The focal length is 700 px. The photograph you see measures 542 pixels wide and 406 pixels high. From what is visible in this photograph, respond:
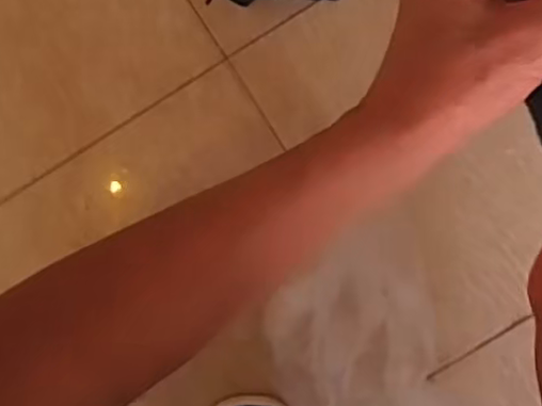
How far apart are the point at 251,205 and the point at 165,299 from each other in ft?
0.163

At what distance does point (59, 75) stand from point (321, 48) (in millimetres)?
195

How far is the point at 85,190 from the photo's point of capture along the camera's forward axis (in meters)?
0.528

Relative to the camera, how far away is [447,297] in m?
0.538

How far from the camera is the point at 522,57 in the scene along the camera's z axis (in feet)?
0.855

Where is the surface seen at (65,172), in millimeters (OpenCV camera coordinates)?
(-157, -25, 524)

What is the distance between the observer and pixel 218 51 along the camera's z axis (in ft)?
1.659

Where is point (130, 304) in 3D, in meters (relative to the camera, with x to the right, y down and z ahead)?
(-0.055, 0.038, 0.275)

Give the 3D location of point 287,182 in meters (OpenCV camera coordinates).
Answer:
(0.006, -0.009, 0.283)

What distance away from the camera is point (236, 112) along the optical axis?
51.2 centimetres

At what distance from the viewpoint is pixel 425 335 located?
500 mm

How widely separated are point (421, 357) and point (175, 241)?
27.3cm

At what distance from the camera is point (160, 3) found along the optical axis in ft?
1.634

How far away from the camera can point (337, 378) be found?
1.522 ft

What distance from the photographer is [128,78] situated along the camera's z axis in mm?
508
